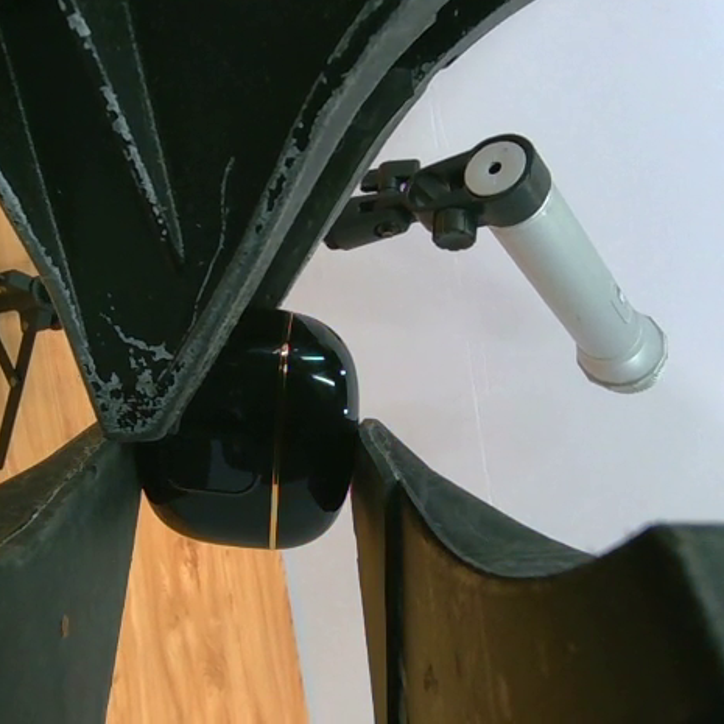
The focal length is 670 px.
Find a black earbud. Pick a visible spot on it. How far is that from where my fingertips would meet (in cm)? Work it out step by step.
Where the fingertips would meet: pixel (245, 427), depth ~ 14.9 cm
Black earbud: pixel (248, 474), depth ~ 12.9 cm
Ahead = object depth - fingertip depth = 12.9 - 14.9 = -2.0 cm
Right of the fingertips ~ 0.1 cm
Down from the fingertips ~ 0.7 cm
Straight-line distance = sqrt(ahead**2 + right**2 + down**2) = sqrt((-2.0)**2 + 0.1**2 + 0.7**2) = 2.1 cm
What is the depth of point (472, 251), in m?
0.605
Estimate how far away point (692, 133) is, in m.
0.514
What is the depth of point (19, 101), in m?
0.094
